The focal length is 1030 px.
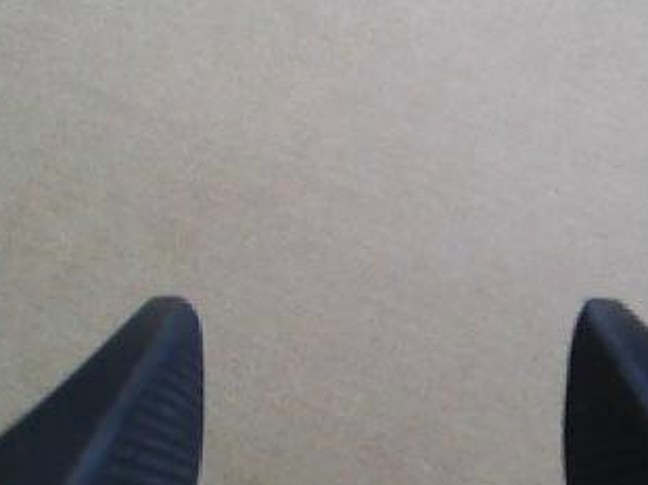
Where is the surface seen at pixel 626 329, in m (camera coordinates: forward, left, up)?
(0.110, -0.032, -0.009)

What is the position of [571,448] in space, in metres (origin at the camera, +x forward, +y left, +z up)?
(0.121, -0.028, -0.023)

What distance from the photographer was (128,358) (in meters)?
0.104

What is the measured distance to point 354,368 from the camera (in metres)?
0.272

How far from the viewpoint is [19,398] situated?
0.275 metres

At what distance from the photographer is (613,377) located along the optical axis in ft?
0.339

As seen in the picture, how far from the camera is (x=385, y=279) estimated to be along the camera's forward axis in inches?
10.95

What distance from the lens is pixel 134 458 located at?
97 millimetres

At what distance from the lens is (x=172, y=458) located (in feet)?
0.363

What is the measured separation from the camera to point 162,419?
0.344 feet

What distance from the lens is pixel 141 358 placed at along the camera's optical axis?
4.09 inches
